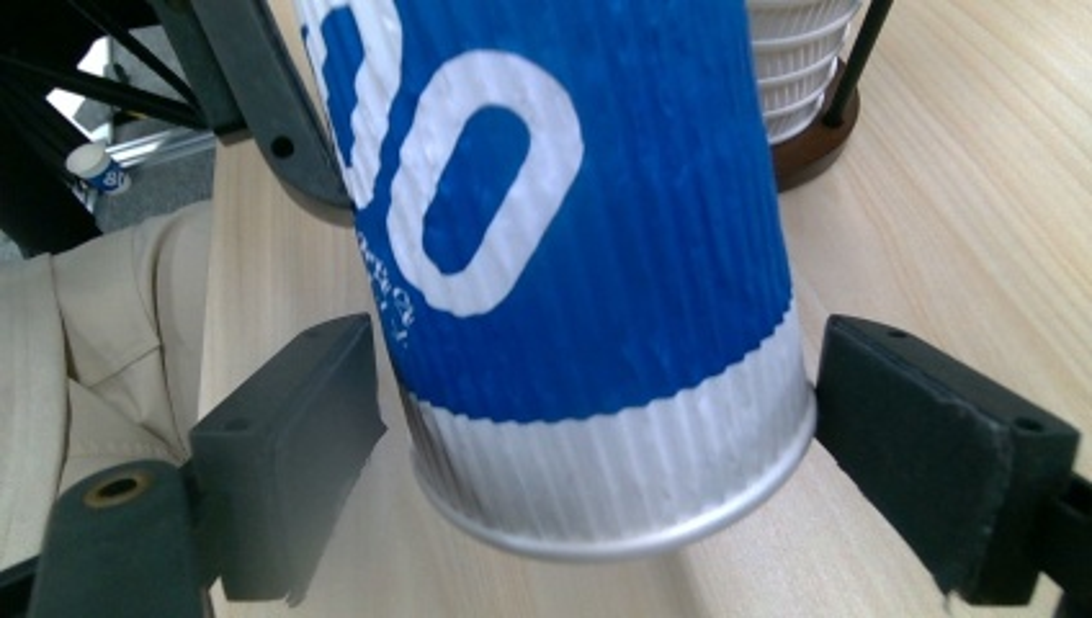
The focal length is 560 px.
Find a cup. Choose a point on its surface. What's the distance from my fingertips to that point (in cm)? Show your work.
Where the fingertips would meet: at (589, 341), depth ~ 11.2 cm
Cup: at (547, 122), depth ~ 6.4 cm
Ahead = object depth - fingertip depth = 6.4 - 11.2 = -4.8 cm
Right of the fingertips ~ -0.9 cm
Down from the fingertips ~ -2.8 cm
Total distance = sqrt(ahead**2 + right**2 + down**2) = sqrt((-4.8)**2 + (-0.9)**2 + (-2.8)**2) = 5.6 cm
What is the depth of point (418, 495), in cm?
18.2
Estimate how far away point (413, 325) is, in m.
0.079
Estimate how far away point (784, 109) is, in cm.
20.6
